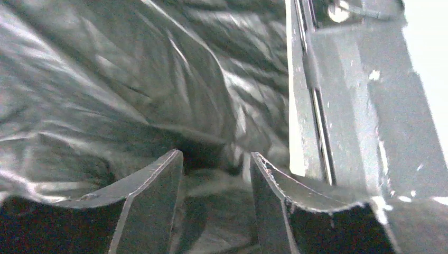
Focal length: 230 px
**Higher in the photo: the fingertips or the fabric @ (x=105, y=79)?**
The fabric @ (x=105, y=79)

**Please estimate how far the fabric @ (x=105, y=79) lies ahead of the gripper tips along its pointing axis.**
Approx. 16.5 cm

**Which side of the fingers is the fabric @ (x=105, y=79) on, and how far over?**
Left by 15.6 cm

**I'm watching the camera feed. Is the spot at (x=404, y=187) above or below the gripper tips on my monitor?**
Below

